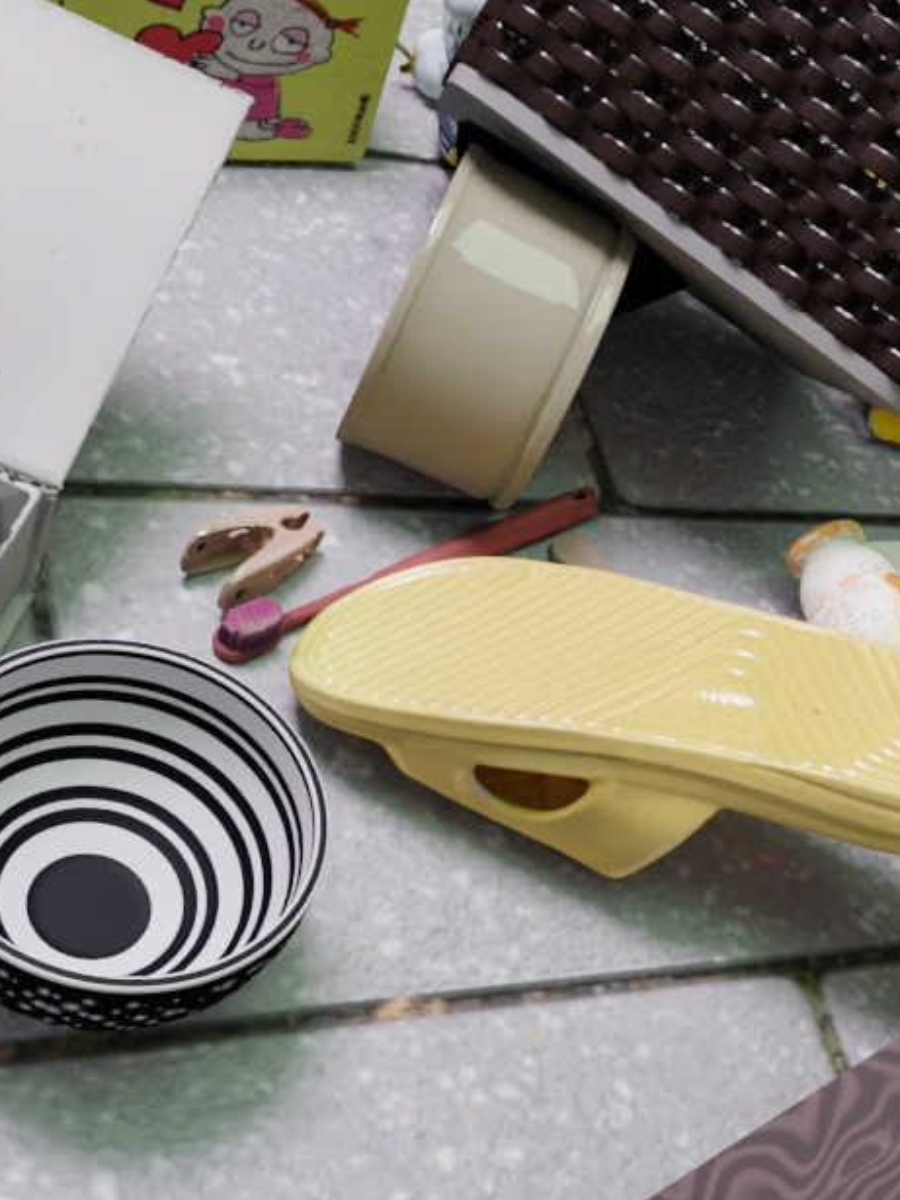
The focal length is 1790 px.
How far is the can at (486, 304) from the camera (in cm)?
71.3
